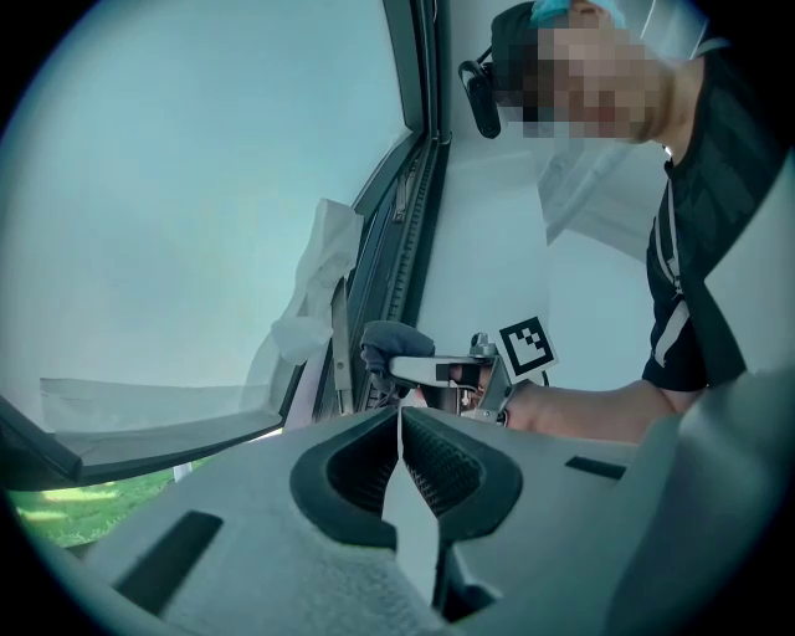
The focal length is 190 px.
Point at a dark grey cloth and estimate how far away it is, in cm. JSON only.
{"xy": [385, 338], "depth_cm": 22.1}
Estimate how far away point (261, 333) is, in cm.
24.2
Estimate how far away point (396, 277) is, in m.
0.313
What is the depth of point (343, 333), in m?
0.313
